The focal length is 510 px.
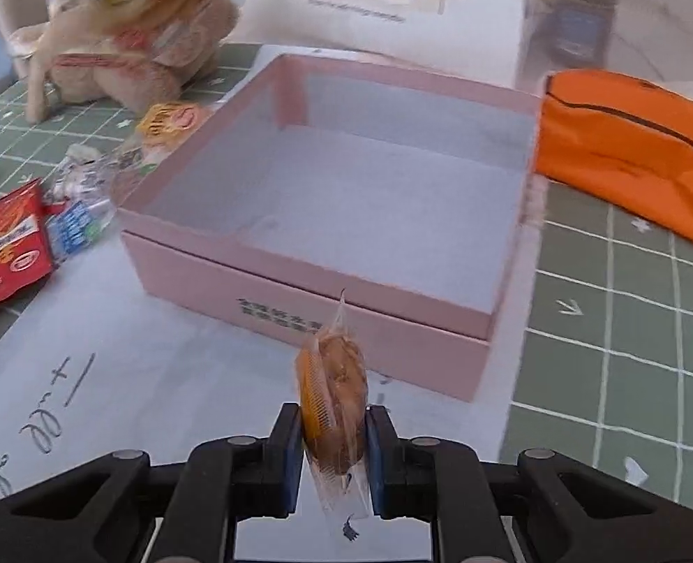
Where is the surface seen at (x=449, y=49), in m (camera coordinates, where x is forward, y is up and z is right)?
(0.419, 0.202, 0.091)

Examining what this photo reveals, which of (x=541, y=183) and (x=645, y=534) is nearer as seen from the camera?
(x=645, y=534)

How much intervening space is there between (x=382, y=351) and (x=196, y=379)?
0.10m

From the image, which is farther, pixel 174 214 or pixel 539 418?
pixel 174 214

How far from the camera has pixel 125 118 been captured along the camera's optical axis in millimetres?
459

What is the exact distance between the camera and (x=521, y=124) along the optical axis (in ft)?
1.11

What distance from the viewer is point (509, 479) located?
0.08 m

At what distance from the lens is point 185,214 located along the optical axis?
0.31 m

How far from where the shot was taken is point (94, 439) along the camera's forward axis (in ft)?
0.81

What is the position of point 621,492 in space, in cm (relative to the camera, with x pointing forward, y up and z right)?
(7.1, -3.4, 4.5)

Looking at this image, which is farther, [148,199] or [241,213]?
[241,213]

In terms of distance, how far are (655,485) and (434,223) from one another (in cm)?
20.9

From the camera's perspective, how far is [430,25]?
1.394 ft

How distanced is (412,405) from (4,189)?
407 mm

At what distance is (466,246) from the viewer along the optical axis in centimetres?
32.2

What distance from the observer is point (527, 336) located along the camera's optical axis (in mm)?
280

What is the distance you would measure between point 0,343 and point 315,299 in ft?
0.73
